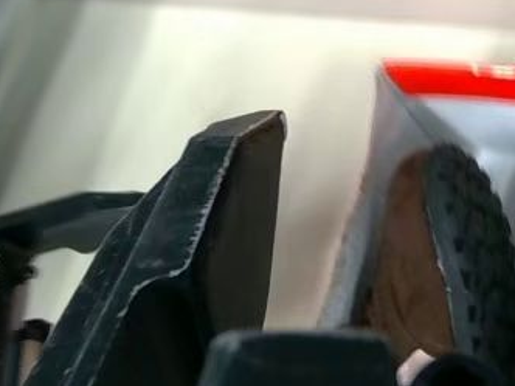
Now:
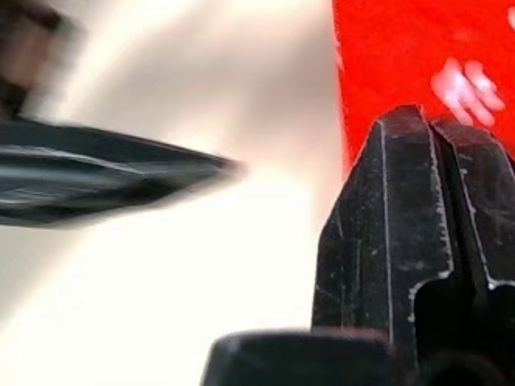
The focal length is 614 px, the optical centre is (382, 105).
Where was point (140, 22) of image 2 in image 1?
hidden
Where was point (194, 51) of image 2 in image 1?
hidden
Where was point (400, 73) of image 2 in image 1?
hidden
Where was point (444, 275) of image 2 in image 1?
on the gripper
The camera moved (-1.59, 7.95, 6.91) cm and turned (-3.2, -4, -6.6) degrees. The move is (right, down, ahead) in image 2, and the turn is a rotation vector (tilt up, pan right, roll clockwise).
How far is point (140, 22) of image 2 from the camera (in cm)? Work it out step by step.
Match in image 1: hidden, so can't triangulate
Estimated depth ≈ 27.4 cm
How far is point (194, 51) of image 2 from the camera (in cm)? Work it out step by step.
Match in image 1: hidden, so can't triangulate
Estimated depth ≈ 25.6 cm
